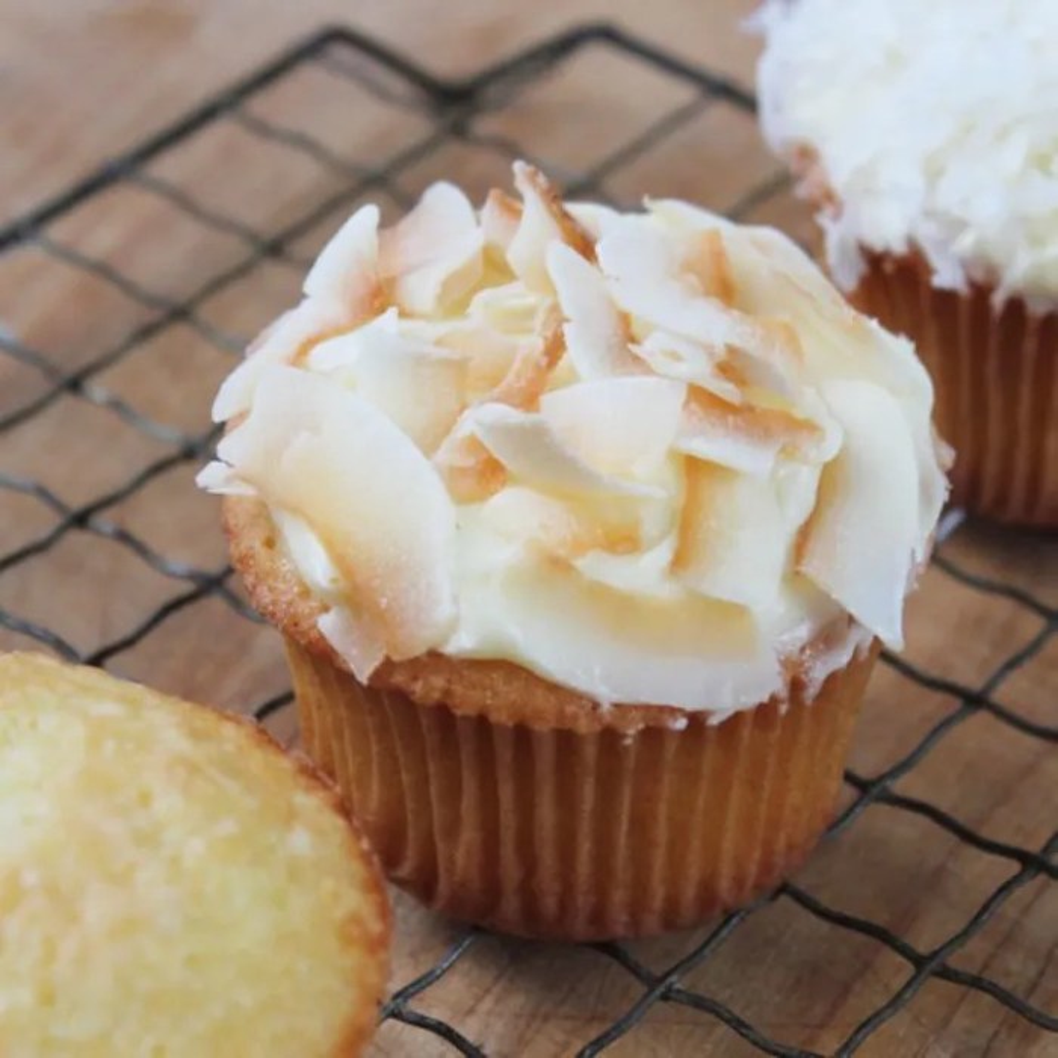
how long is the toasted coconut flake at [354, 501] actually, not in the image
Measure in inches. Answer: It's about 1.2 inches long.
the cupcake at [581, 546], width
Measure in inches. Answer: Something like 3.0 inches.
